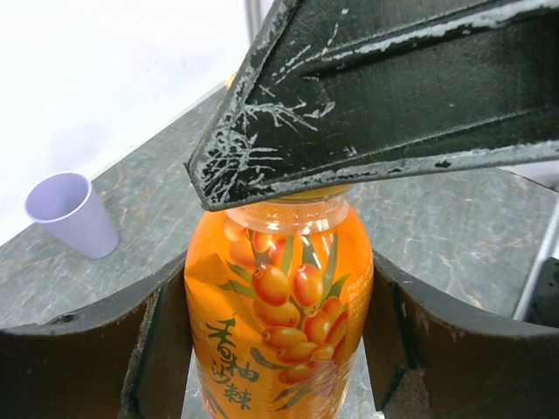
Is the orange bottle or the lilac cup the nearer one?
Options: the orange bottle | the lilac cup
the orange bottle
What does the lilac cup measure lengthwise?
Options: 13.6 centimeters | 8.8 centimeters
13.6 centimeters
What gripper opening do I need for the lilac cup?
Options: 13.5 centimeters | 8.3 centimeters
8.3 centimeters
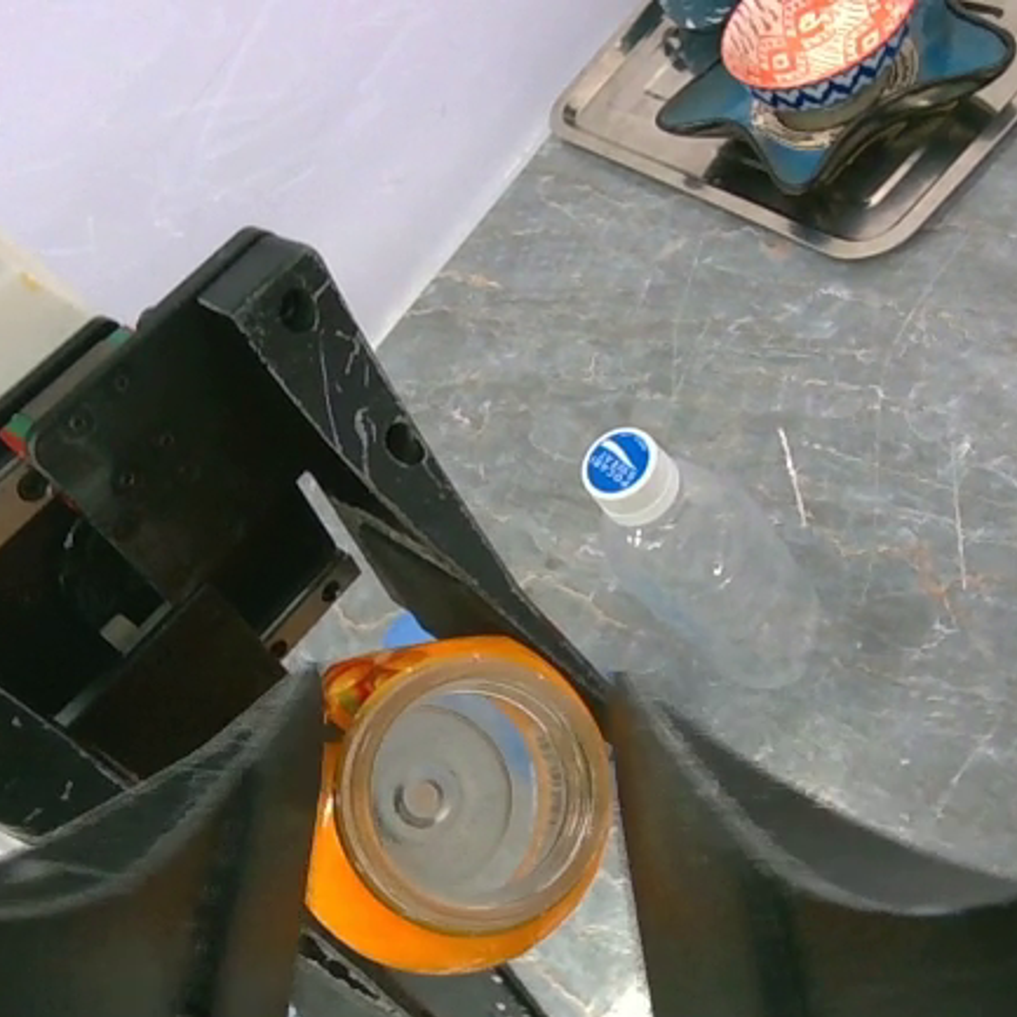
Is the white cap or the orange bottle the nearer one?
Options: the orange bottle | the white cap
the orange bottle
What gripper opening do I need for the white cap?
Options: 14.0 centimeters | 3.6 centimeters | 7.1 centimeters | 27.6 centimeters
3.6 centimeters
